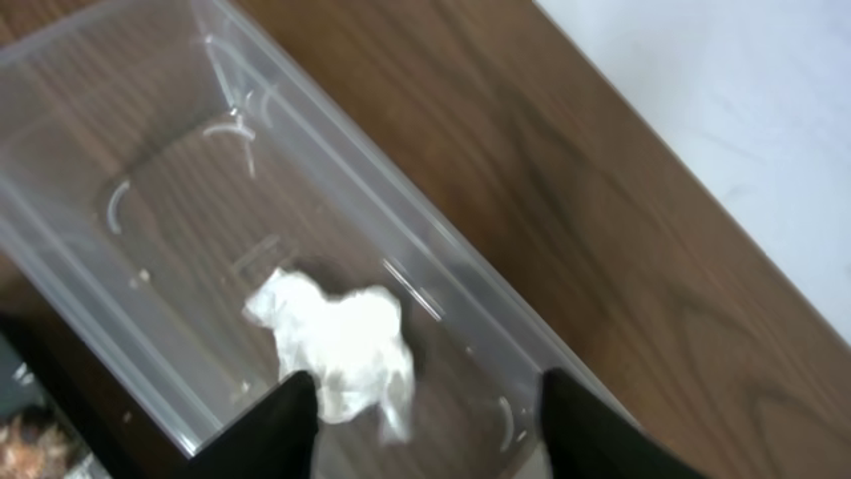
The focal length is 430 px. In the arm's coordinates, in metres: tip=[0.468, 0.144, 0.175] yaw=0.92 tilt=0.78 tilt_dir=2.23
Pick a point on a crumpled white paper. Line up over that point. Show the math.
Crumpled white paper: pixel (338, 338)
Going straight down, the gripper lands at: (355, 378)
Error right in the image ≈ -0.011 m
Error up in the image ≈ 0.022 m
Image right, in the arm's axes = (cos(yaw), sin(yaw)) = (cos(0.92), sin(0.92)) = (0.606, 0.796)
Image up, in the arm's axes = (-sin(yaw), cos(yaw)) = (-0.796, 0.606)
Move = error right × image right + error up × image up = -0.011 × (0.606, 0.796) + 0.022 × (-0.796, 0.606) = (-0.024, 0.005) m
Target = tip + move = (0.468, 0.144) + (-0.024, 0.005) = (0.444, 0.149) m
Distance to move = √((-0.024)² + 0.005²) = 0.025 m
Lined up already (within 0.02 m)? 0.025 ≥ 0.02, so no
